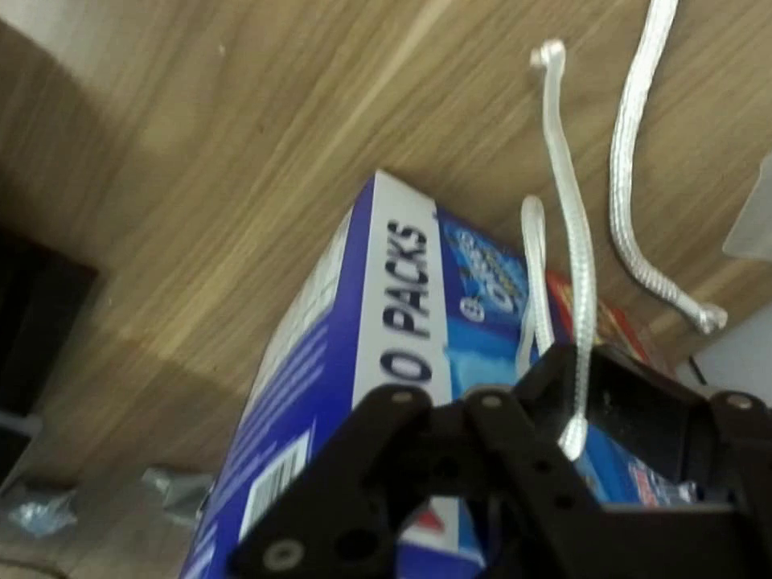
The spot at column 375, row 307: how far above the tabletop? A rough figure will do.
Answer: Measured up from the tabletop, the spot at column 375, row 307 is at 0.13 meters.
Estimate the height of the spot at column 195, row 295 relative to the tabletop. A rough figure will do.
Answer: Measured up from the tabletop, the spot at column 195, row 295 is at 0.00 meters.
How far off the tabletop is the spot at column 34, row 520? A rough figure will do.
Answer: The spot at column 34, row 520 is 0.02 meters above the tabletop.
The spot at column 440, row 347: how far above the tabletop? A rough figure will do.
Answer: The spot at column 440, row 347 is 0.14 meters above the tabletop.
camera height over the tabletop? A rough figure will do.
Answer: The camera is 0.33 meters above the tabletop.
